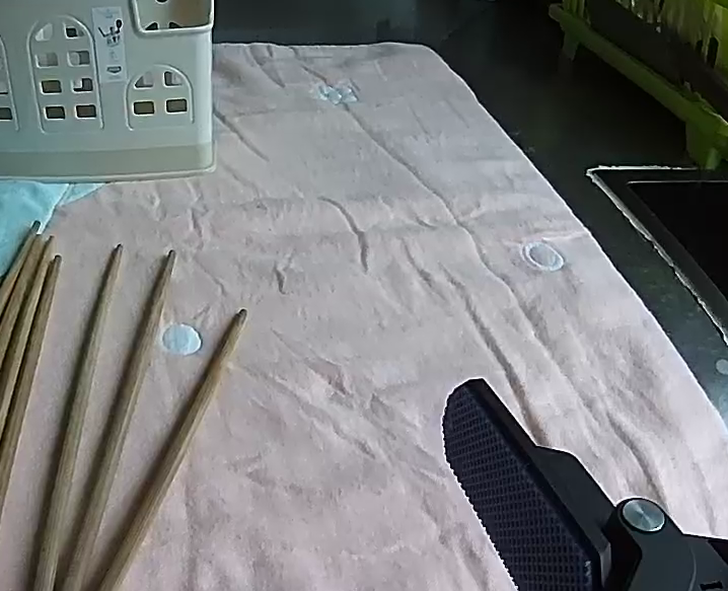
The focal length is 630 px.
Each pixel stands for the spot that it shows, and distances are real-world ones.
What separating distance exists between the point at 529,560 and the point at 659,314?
357 millimetres

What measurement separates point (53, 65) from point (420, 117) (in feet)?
1.036

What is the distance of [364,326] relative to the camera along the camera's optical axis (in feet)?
1.076

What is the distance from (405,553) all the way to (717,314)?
30.0cm

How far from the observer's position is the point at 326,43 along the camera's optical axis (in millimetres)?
737

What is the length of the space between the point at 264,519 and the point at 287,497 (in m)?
0.015

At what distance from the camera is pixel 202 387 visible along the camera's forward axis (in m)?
0.280

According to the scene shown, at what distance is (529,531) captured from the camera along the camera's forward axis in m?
0.088

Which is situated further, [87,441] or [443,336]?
[443,336]

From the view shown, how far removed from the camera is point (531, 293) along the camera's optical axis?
1.200 ft

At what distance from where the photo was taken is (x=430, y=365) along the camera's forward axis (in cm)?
31.4

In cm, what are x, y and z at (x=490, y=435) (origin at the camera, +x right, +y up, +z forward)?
(2.2, -2.3, 10.1)

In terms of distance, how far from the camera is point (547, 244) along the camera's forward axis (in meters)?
0.405

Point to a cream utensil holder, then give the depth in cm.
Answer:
(76, 70), 35.2 cm

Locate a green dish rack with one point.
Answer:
(725, 70)

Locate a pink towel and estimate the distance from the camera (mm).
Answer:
[390,334], 327 mm

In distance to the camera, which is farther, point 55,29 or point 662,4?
point 662,4

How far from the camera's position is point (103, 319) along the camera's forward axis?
0.300m

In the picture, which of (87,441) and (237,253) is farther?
(237,253)

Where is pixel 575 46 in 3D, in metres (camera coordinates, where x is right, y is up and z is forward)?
(0.317, 0.329, 0.799)
